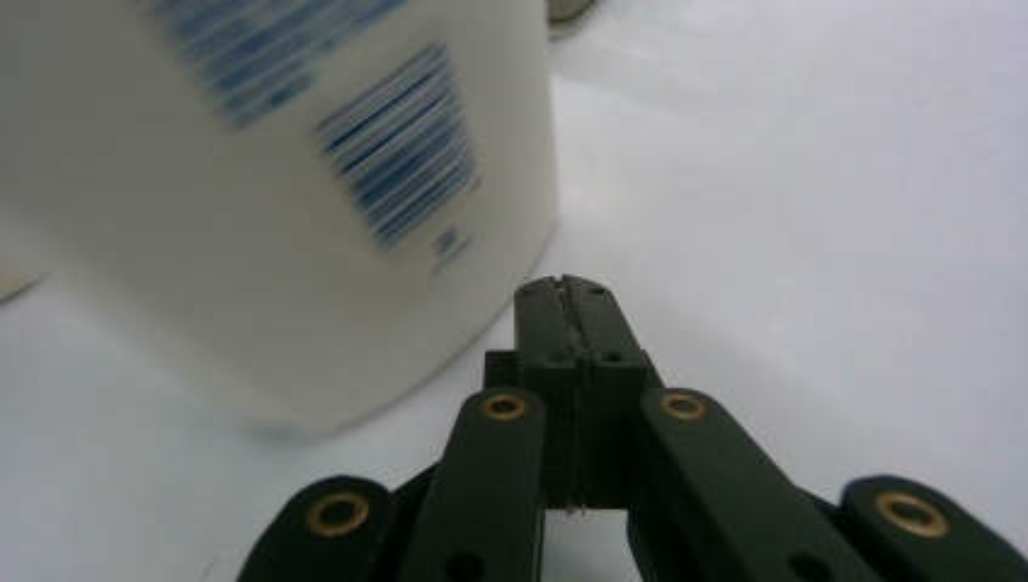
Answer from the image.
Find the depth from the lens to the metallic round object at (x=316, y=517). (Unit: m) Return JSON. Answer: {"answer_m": 0.068}
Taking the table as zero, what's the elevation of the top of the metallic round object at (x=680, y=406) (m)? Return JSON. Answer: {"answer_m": 0.039}
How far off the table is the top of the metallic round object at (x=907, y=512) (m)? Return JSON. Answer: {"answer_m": 0.049}
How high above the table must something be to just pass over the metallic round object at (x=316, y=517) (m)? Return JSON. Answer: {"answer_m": 0.054}
